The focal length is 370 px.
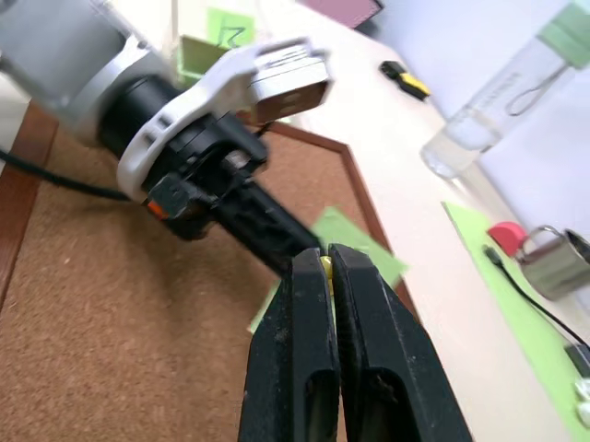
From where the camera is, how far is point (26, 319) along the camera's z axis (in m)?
0.17

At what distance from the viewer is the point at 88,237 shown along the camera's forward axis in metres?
0.20

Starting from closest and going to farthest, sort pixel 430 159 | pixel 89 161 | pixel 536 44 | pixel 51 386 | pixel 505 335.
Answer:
pixel 51 386 → pixel 89 161 → pixel 505 335 → pixel 536 44 → pixel 430 159

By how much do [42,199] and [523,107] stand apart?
551 mm

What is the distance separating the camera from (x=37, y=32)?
150 mm

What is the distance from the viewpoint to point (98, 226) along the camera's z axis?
21.2 centimetres

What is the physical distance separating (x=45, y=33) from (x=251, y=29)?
26.3 cm

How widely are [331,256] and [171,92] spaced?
12.5 cm

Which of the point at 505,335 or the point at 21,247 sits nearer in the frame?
the point at 21,247

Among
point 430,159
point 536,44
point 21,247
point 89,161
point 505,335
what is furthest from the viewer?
point 430,159

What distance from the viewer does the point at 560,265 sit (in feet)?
1.49

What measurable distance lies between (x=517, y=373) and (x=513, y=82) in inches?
14.12

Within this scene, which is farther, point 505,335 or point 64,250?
point 505,335

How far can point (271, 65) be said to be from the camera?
0.566 feet

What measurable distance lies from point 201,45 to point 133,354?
26.8cm

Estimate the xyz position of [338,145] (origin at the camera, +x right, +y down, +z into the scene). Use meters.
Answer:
(0.054, -0.087, 0.415)

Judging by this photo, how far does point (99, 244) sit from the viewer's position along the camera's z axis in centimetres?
20.6

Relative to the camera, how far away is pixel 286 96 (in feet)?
0.58

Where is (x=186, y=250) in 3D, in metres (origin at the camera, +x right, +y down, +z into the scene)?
(-0.067, 0.018, 0.234)

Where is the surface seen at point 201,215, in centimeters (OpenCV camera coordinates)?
(-4.6, -0.4, 18.6)

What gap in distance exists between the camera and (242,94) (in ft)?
0.58

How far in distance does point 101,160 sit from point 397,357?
241mm

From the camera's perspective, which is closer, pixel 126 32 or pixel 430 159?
pixel 126 32
